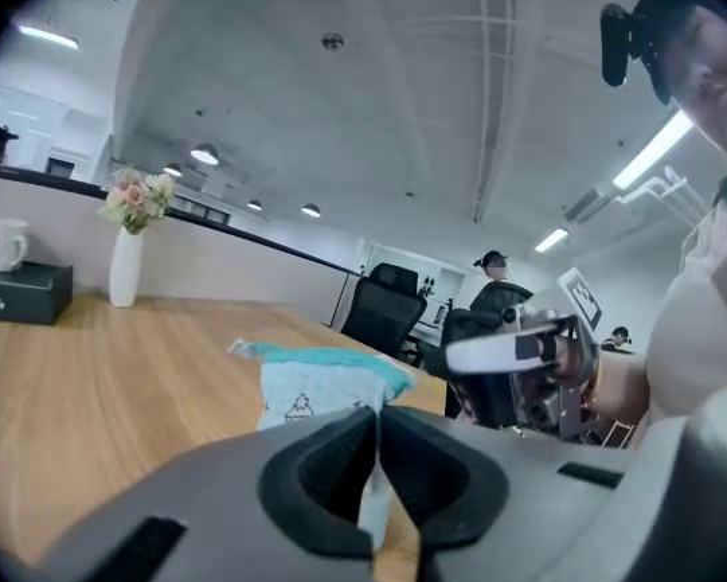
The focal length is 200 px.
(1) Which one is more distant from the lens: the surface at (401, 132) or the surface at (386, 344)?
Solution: the surface at (401, 132)
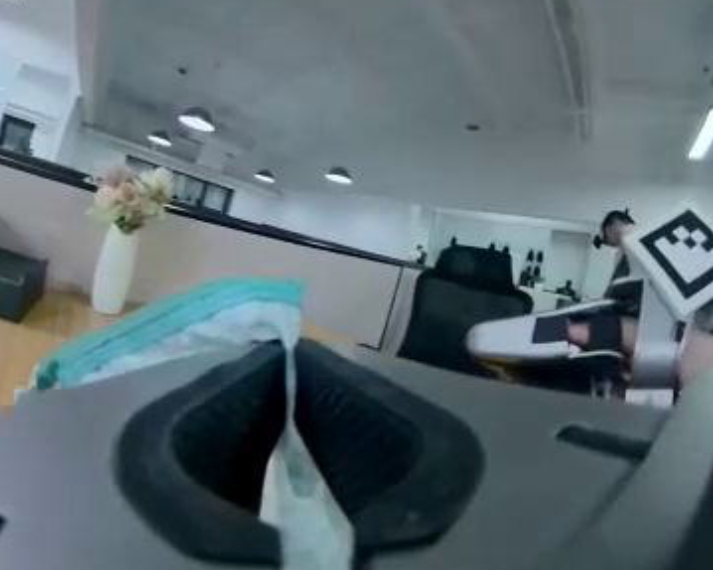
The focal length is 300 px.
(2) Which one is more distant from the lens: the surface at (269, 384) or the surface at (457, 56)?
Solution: the surface at (457, 56)
